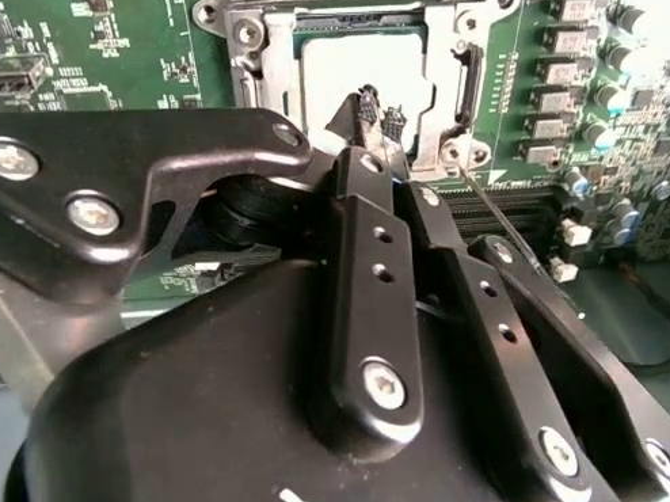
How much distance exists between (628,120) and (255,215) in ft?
0.52

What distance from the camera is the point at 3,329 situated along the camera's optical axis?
68mm

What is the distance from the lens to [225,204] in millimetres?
113

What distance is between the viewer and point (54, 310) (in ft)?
0.23

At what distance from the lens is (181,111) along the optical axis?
0.10 m

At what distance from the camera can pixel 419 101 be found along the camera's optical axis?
0.595 ft

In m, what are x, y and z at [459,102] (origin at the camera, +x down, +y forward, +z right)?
(-0.051, 0.185, 0.042)

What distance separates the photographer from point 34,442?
57 mm

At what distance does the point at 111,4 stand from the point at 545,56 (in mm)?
141

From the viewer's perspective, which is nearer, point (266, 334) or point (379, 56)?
point (266, 334)

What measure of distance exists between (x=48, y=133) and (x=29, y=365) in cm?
3.5

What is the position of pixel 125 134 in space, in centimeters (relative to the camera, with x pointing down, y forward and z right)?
(-1.9, 8.9, -3.5)

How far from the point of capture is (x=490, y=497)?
2.85 inches

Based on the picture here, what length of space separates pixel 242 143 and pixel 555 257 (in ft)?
0.53

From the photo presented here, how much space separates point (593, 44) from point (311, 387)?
16.7 centimetres

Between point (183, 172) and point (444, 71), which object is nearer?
point (183, 172)

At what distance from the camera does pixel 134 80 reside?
17.4cm

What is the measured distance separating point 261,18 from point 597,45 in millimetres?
113

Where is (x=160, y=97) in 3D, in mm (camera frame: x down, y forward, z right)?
(-52, 178, -58)

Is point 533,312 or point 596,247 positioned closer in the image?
point 533,312

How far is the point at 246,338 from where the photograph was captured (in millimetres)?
74

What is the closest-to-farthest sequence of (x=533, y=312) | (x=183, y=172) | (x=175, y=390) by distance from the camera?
(x=175, y=390) → (x=183, y=172) → (x=533, y=312)

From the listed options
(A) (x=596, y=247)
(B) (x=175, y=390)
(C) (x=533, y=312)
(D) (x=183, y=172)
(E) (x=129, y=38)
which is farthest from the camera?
(A) (x=596, y=247)
